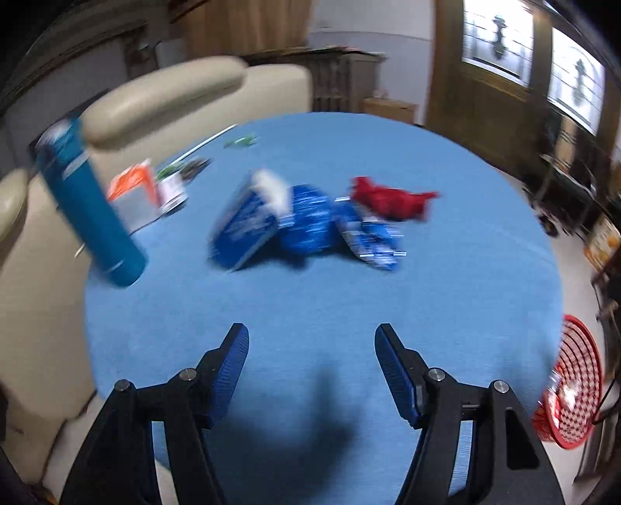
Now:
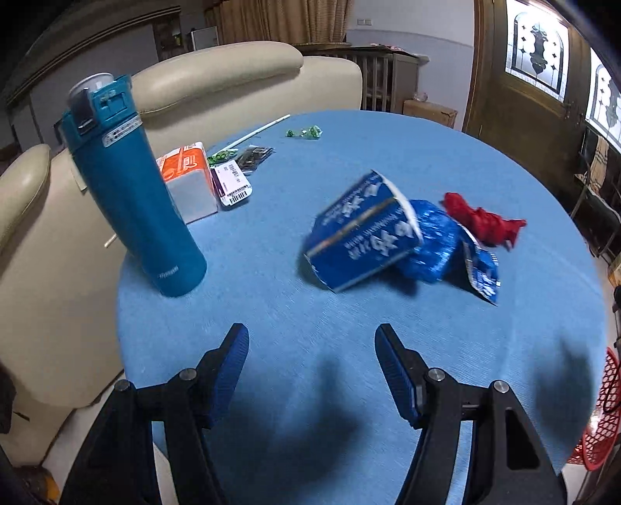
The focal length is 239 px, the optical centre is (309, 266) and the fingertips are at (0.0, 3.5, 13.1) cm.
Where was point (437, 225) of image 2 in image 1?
[307, 203]
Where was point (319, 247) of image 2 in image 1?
[216, 234]
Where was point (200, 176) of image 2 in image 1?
[143, 190]
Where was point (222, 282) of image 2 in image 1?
[156, 273]
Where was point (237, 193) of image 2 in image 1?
[173, 201]
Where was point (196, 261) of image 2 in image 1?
[137, 258]
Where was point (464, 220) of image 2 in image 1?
[364, 199]
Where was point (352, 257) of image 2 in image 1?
[234, 239]
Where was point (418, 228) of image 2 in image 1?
[290, 207]
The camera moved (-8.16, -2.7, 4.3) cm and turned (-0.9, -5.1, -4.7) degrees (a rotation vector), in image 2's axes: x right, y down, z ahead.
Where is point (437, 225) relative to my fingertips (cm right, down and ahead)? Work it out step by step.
Same point in image 1: (307, 203)
Lens distortion: too large to triangulate
Depth ≈ 17.4 cm
Right of the camera ≈ 10.5 cm
Down from the camera ≈ -3.4 cm
From the fingertips = (right, down, depth) - fingertips = (10.5, -3.4, 17.4) - (0.0, 3.5, 13.1) = (10.5, -6.9, 4.3) cm
Between the fingers? no
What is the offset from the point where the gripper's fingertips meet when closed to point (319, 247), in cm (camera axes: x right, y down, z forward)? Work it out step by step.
Same point in image 1: (216, 234)
Lens distortion: too large to triangulate
Depth ≈ 19.6 cm
Right of the camera = (x - centre x) × depth / focal length = (319 - 309) × 19.6 / 239 = 0.8 cm
Down from the camera = (y - centre y) × depth / focal length = (247 - 266) × 19.6 / 239 = -1.6 cm
From the fingertips = (right, down, depth) - fingertips = (0.8, -1.6, 19.6) - (0.0, 3.5, 13.1) = (0.8, -5.1, 6.5) cm
Between the fingers? no
